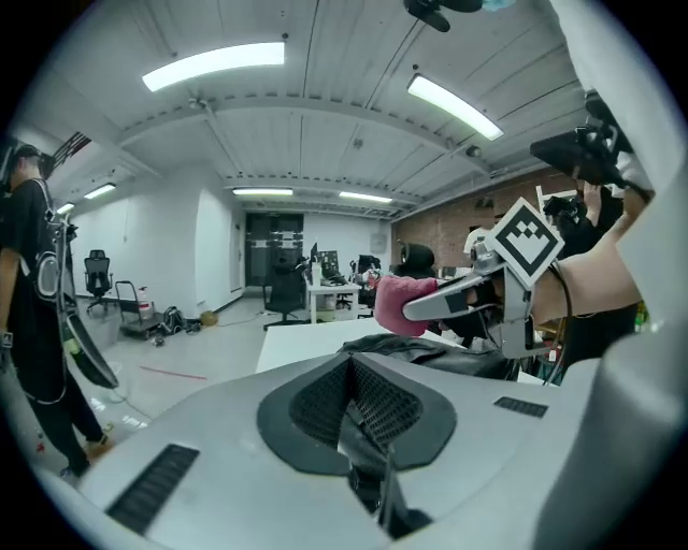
The white table at column 291, row 346 to the pink cloth at column 389, row 303, how far (meters)? Return JSON.
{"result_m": 0.41}
which of the pink cloth at column 389, row 303 and the white table at column 291, row 346 does the camera see from farther away
Return JSON.
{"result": "white table"}
Length of the straight line joining the point at column 280, row 141 and the point at column 233, row 261 (meters)? Return JSON.
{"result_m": 3.19}
Looking at this photo, what's the depth of the point at column 227, row 247 (meters)? Return JSON.
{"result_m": 3.36}
